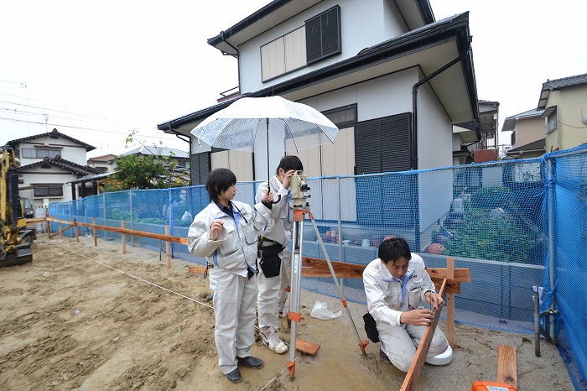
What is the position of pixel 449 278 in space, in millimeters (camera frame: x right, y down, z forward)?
(1534, 810, 2588)

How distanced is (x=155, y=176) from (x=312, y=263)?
1046 centimetres

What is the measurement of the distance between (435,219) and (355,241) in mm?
1190

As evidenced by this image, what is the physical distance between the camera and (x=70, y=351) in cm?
297

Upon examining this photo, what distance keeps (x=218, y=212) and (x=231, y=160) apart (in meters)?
6.02

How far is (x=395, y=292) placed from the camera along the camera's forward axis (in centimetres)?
234

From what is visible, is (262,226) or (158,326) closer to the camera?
(262,226)

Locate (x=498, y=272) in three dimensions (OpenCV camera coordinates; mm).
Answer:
(2424, 907, 3119)

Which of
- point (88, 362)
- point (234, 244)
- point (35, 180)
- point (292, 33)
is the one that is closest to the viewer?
point (234, 244)

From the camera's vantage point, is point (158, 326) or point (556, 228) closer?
point (556, 228)

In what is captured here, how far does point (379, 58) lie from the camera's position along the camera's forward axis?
184 inches

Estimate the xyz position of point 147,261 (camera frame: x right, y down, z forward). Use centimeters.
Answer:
(-382, 172, 688)

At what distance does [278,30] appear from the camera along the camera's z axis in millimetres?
7965

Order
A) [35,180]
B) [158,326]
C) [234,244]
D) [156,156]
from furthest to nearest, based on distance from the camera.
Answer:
[35,180], [156,156], [158,326], [234,244]

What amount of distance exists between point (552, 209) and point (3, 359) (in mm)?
6024

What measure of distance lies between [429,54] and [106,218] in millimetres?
11046

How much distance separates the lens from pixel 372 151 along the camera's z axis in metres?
5.30

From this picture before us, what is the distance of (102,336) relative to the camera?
3258mm

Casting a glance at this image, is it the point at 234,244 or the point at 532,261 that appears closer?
the point at 234,244

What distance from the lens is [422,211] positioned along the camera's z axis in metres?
3.57

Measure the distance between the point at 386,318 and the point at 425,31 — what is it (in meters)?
4.18

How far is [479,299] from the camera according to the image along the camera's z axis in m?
3.31

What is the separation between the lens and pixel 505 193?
3.01m
